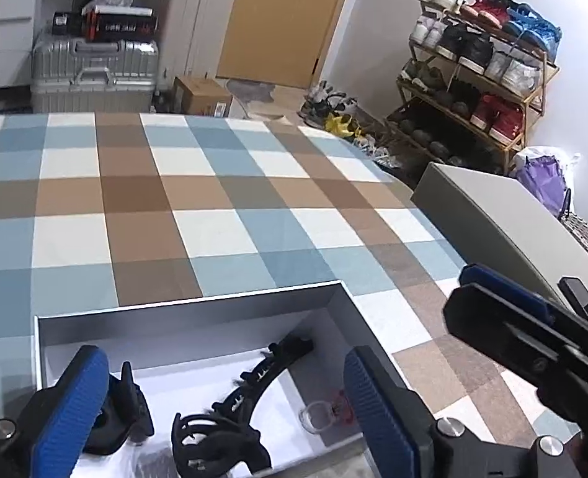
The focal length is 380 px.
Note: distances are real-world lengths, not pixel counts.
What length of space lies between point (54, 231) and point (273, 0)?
2.19 m

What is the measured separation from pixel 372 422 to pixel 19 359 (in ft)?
0.69

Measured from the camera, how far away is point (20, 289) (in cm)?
21.7

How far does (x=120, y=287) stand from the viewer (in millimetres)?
254

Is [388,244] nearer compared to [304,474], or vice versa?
[304,474]

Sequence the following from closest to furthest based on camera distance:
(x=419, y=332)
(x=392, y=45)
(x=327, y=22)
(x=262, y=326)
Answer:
(x=262, y=326), (x=419, y=332), (x=392, y=45), (x=327, y=22)

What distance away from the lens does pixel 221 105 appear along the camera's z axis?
1426 mm

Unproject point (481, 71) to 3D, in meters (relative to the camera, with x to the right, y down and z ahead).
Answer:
(0.770, -0.656, 1.284)

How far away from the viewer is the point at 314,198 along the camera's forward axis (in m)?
0.45

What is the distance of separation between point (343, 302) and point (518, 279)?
33.2cm

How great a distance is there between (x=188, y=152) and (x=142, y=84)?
104.0 cm

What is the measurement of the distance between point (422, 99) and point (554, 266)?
1.49 m

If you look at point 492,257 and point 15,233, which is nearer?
point 15,233

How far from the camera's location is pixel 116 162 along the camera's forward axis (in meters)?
0.37

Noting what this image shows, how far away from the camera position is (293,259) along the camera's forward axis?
346 mm

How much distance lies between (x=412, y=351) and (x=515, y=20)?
147.3 cm

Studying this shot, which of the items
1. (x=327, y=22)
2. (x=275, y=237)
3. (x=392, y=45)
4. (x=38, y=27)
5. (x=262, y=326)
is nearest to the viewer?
(x=262, y=326)

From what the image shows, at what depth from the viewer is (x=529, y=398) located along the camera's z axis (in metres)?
0.31

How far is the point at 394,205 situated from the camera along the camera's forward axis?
20.03 inches

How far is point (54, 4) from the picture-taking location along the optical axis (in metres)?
1.30

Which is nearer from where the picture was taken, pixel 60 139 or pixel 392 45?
pixel 60 139

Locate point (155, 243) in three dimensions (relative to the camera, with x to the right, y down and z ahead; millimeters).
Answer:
(-114, 3, 302)

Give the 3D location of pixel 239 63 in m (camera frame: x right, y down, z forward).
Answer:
(-0.295, -1.067, 2.137)
